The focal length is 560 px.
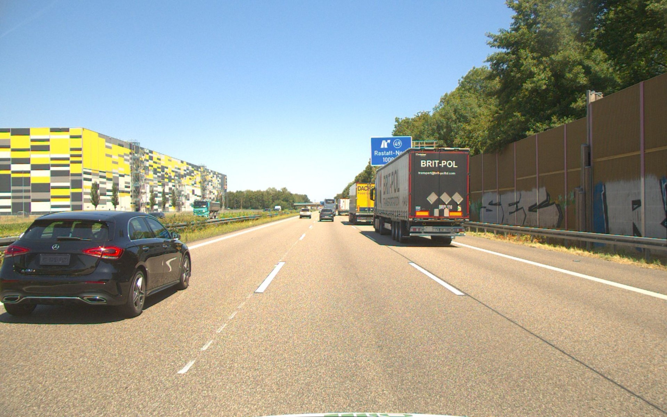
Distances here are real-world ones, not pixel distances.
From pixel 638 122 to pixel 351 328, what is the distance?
1798 centimetres

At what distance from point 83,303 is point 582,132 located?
27.5 m

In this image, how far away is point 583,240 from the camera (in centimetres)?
2440

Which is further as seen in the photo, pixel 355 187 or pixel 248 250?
pixel 355 187

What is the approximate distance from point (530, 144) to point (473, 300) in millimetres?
28311

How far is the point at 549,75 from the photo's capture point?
123 feet

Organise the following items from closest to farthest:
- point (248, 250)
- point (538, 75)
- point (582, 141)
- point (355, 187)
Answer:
point (248, 250) < point (582, 141) < point (538, 75) < point (355, 187)

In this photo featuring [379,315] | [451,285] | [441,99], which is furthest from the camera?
[441,99]

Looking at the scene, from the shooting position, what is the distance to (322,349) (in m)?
6.20

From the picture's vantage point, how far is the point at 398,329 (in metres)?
7.27

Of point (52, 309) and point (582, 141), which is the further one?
point (582, 141)

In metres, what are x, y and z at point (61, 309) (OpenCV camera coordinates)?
(-2.78, 1.00, 5.62)

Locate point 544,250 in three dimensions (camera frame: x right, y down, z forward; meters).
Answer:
(8.09, 1.70, 22.06)

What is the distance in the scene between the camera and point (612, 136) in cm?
2279

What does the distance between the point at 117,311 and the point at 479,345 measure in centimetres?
448

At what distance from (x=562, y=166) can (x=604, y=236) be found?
11836 millimetres

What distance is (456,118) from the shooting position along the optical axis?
65.2 m

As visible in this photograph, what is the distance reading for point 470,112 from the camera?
65.1 m

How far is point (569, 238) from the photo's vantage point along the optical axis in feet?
82.8

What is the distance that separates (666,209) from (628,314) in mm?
12977

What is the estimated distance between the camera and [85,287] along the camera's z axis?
6178mm

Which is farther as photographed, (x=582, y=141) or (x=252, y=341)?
(x=582, y=141)

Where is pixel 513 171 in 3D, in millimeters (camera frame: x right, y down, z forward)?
(12103, -2251, 38910)
